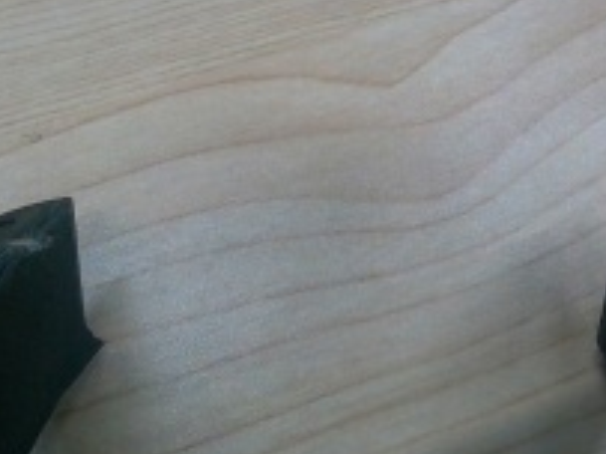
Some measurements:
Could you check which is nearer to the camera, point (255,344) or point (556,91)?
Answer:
point (255,344)
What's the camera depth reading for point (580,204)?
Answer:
~11.5cm
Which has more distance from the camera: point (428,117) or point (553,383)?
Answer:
point (428,117)
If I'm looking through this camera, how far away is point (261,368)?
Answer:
~10.3cm
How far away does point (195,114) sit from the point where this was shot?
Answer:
~12.3cm
